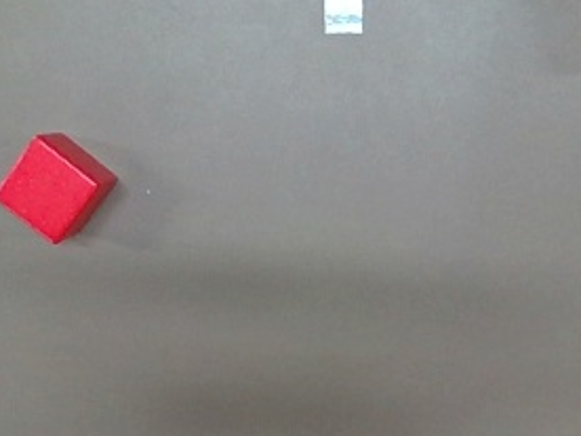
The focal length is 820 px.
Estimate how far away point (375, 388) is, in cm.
57.9
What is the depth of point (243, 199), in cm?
54.9
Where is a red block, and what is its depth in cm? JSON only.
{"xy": [57, 184], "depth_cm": 49.8}
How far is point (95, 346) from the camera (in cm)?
57.7
